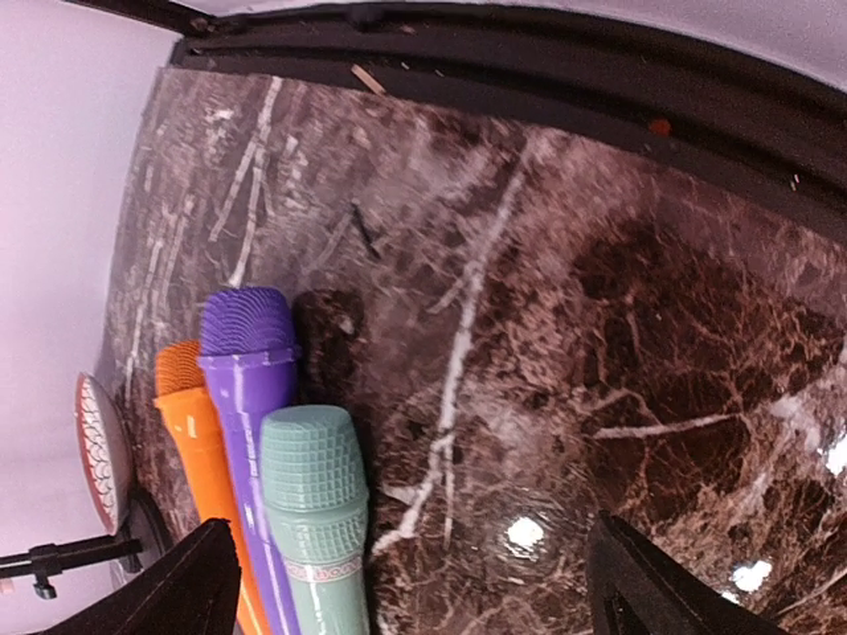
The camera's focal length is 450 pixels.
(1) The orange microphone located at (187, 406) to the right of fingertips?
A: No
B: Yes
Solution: A
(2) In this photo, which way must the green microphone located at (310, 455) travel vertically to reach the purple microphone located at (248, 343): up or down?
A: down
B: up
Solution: B
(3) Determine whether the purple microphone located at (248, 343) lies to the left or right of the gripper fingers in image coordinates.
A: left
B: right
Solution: A
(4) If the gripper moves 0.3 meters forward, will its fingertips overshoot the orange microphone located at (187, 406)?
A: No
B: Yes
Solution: B
